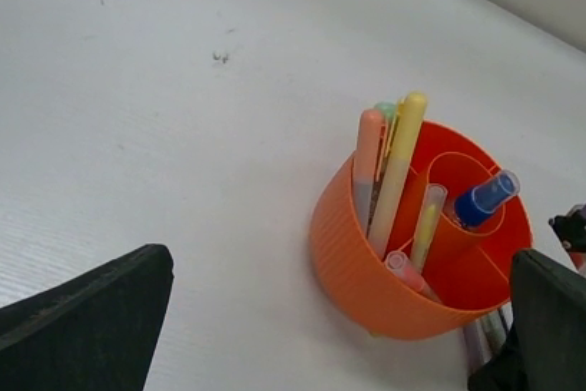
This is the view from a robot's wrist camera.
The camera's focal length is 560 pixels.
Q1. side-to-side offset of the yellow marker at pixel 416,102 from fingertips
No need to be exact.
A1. right: 4 cm

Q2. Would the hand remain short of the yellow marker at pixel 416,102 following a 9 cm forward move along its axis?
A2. yep

